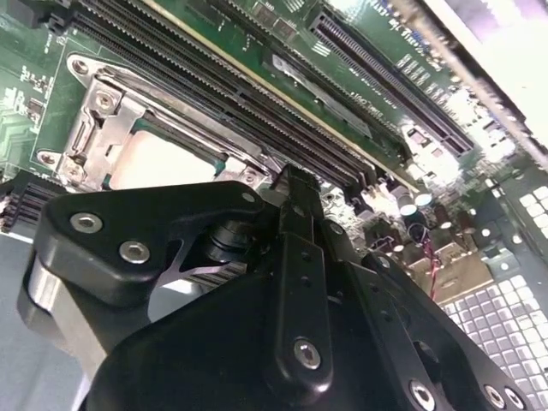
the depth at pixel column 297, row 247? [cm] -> 9.6 centimetres.
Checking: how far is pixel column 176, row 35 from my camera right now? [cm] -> Somewhere near 11.9 centimetres.
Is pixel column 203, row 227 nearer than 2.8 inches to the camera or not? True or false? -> false
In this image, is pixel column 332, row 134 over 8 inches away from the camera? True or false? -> false
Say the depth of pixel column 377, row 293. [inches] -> Somewhere near 3.6 inches.
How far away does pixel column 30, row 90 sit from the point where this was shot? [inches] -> Looks like 5.4 inches.
